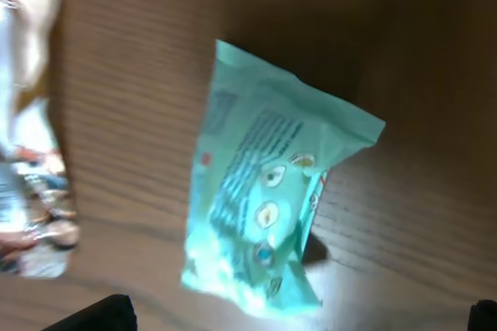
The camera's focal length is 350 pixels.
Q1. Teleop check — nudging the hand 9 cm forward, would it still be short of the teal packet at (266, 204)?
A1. No

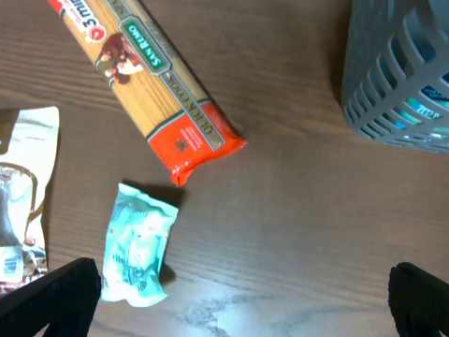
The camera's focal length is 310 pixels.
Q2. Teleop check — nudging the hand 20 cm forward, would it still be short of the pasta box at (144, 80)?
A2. Yes

